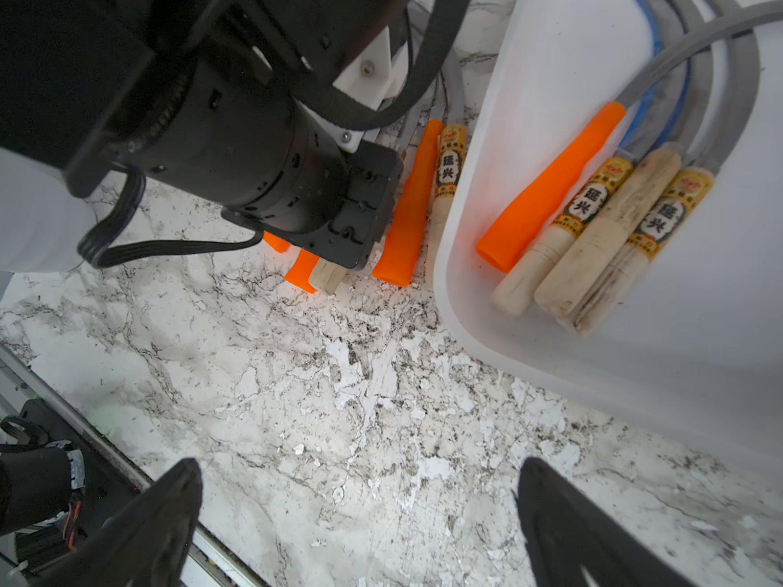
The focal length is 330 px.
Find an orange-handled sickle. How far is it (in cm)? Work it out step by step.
Pixel: (536, 204)
Edge pixels: (488, 263), (617, 102)
Apparent size = √((617 - 488)² + (263 - 102)²) = 206 px
Actual size ≈ 15.0 cm
Depth = focal length × actual size / apparent size = 330 × 15.0 / 206 = 24.0 cm
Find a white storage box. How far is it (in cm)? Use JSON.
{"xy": [699, 361], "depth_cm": 21.4}
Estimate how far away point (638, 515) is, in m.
0.211
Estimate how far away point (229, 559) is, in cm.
28.4
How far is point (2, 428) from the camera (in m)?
0.351
